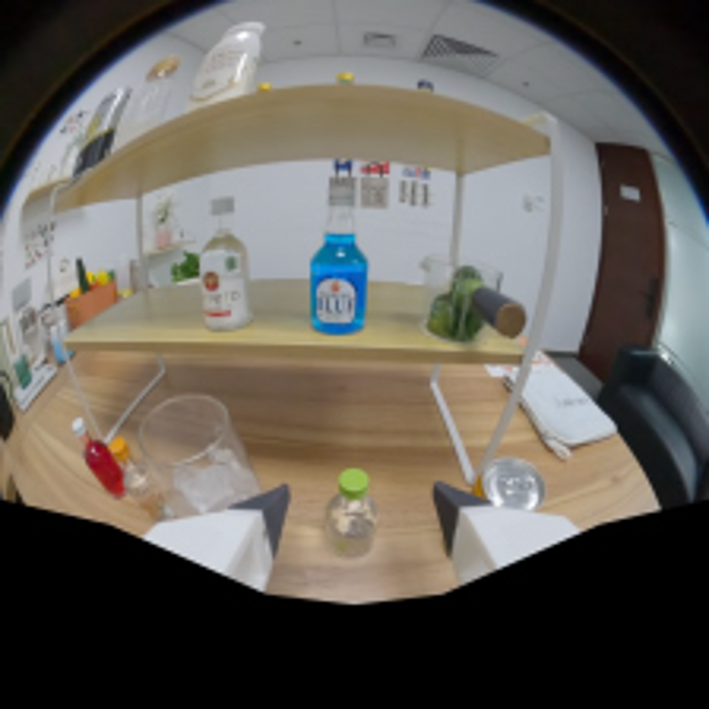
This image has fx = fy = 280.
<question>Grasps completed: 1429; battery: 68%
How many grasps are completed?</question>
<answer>1429 grasps have been completed.</answer>
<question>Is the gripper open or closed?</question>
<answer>Open</answer>
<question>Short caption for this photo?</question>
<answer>Bottles and jars around a wooden shelf</answer>
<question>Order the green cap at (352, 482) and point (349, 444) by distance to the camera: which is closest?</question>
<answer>the green cap at (352, 482)</answer>
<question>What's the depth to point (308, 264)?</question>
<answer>1897 mm</answer>
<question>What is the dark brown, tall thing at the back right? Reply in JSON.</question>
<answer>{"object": "door"}</answer>
